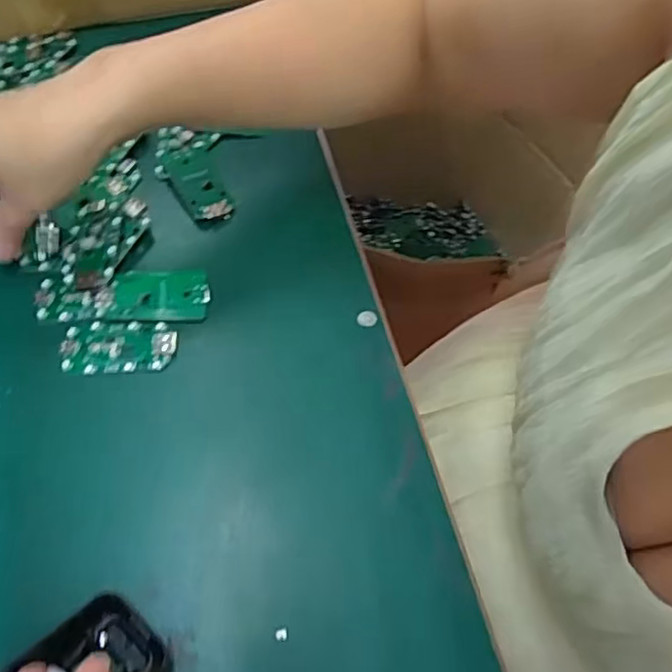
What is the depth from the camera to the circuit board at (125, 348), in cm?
35.5
